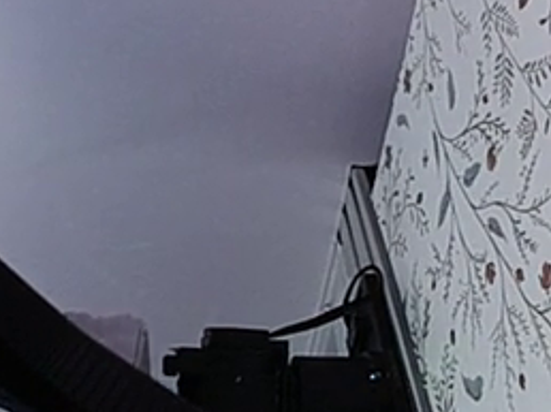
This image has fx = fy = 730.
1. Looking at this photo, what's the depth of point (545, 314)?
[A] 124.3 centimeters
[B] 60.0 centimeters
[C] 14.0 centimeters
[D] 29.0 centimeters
D
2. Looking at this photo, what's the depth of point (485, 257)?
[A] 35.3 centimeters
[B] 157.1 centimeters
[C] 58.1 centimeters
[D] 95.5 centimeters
A
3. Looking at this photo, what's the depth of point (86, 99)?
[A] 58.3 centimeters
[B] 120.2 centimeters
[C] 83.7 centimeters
A
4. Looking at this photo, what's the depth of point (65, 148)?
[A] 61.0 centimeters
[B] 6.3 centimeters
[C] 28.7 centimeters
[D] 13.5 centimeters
A
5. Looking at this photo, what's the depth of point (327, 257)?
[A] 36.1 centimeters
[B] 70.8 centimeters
B
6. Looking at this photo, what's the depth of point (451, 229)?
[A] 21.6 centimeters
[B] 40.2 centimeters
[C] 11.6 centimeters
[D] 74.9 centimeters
B
